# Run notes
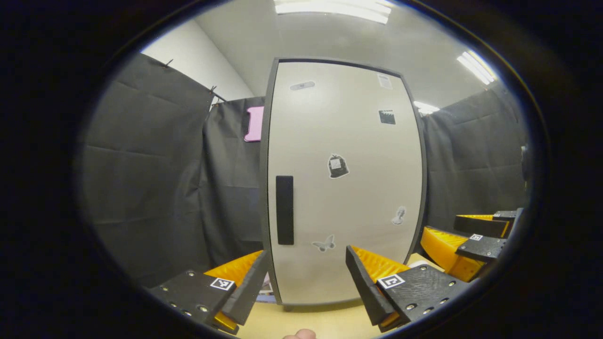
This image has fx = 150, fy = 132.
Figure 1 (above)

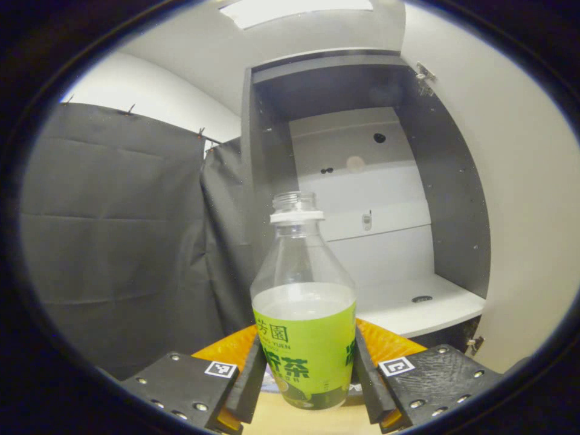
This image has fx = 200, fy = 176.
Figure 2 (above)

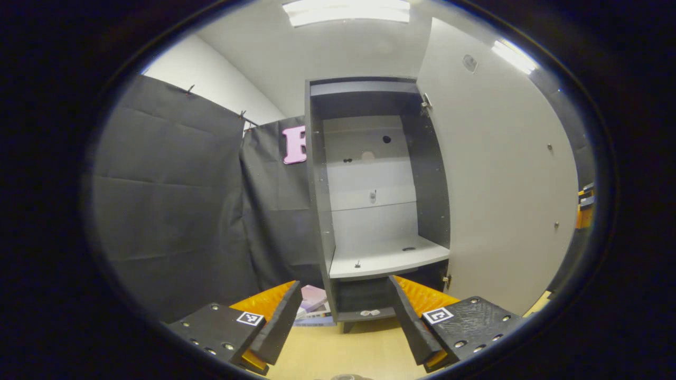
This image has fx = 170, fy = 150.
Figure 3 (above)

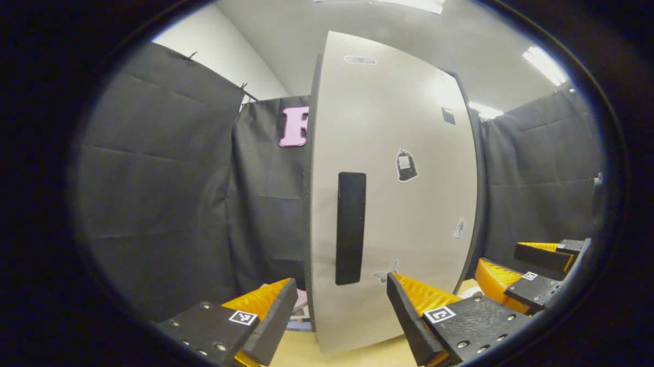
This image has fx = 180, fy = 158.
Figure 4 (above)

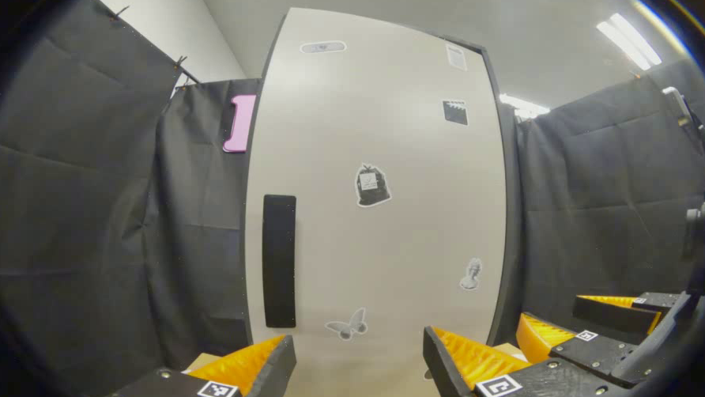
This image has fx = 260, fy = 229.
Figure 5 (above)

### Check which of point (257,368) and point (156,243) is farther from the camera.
Point (156,243) is more distant.

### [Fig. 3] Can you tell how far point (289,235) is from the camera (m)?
Approximately 0.963 m.

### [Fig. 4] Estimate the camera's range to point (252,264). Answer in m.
0.879 m, roughly.

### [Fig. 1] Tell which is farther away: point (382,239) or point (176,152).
Point (176,152) is the more distant one.

